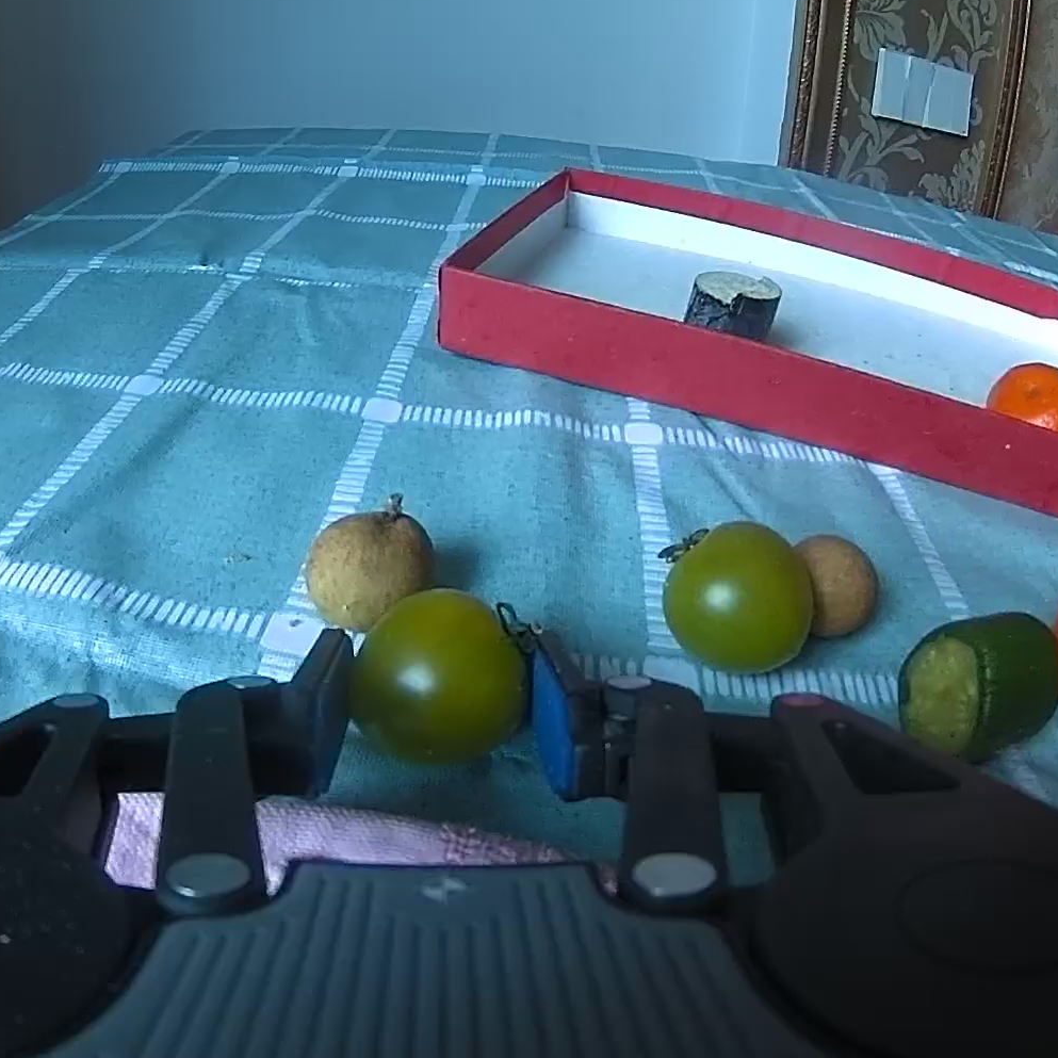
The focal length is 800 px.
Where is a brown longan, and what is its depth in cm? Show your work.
Location: (367, 566)
Opposite edges: (312, 603), (421, 526)
Size in pixels = sqrt((421 - 312)^2 + (603 - 526)^2) = 133 px
Physical size: about 3.1 cm
Distance = focal length * physical size / size in pixels = 800 * 3.1 / 133 = 18.6 cm
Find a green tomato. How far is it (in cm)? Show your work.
Location: (437, 676)
Opposite edges: (429, 765), (453, 590)
Size in pixels = sqrt((453 - 429)^2 + (765 - 590)^2) = 177 px
Physical size: about 3.1 cm
Distance = focal length * physical size / size in pixels = 800 * 3.1 / 177 = 14.0 cm
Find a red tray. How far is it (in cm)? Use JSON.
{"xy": [786, 393], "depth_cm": 25.1}
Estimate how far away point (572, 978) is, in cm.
4.8
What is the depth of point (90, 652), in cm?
17.2
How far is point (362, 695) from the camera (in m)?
0.131
